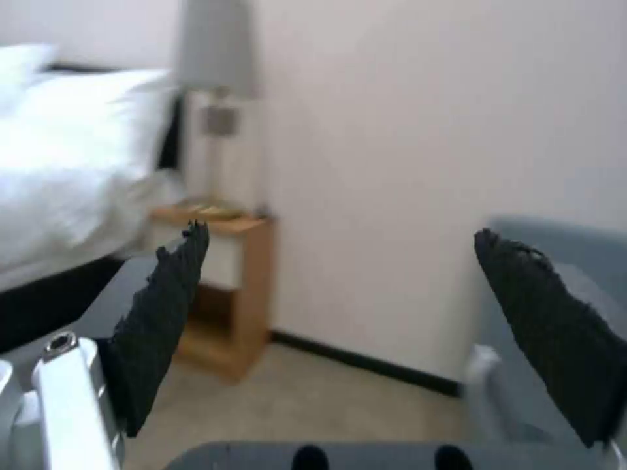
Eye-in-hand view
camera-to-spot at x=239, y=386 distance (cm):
116.2
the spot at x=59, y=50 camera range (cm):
163.0
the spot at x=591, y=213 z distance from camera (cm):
108.0
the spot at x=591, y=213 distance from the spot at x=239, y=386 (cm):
131.4
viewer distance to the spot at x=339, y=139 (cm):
129.6
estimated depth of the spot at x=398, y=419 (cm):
112.6
